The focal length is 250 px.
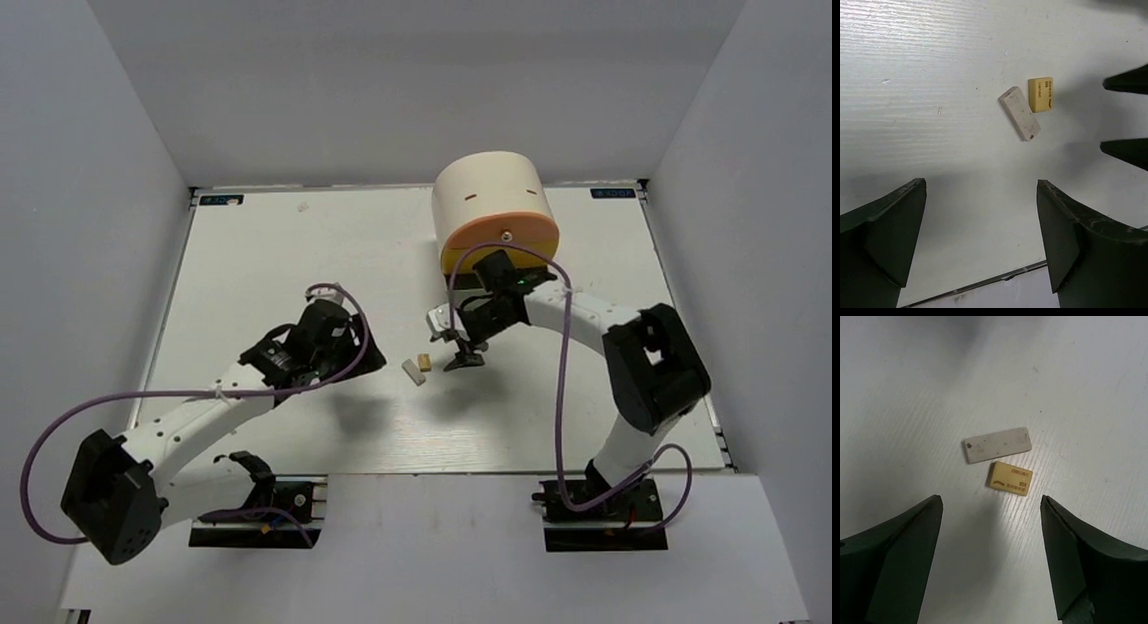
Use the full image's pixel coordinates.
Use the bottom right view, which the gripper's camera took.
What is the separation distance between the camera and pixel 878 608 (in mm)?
76

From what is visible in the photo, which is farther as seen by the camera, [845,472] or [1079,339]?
[1079,339]

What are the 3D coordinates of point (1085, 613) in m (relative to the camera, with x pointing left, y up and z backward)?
(-0.028, -0.043, -0.074)

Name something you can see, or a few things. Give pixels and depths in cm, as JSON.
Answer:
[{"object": "white eraser", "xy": [996, 444], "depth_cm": 20.5}, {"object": "tan eraser", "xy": [1010, 478], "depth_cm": 20.4}]

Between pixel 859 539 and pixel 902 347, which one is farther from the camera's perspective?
pixel 902 347

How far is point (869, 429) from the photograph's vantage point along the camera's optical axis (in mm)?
202

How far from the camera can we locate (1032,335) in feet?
0.75

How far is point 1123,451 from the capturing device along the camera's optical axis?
234mm

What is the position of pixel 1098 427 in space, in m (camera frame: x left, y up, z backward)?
(-0.097, 0.040, -0.232)

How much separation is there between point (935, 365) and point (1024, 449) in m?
0.10

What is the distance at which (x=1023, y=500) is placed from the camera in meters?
0.22

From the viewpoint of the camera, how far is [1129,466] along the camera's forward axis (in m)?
0.23

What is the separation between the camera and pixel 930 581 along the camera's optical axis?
19.9cm

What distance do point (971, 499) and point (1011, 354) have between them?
0.13 meters

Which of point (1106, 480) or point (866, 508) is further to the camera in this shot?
point (1106, 480)

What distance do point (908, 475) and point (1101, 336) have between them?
22.2 cm

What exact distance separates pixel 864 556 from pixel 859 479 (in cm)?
14.9

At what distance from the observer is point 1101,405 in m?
0.23
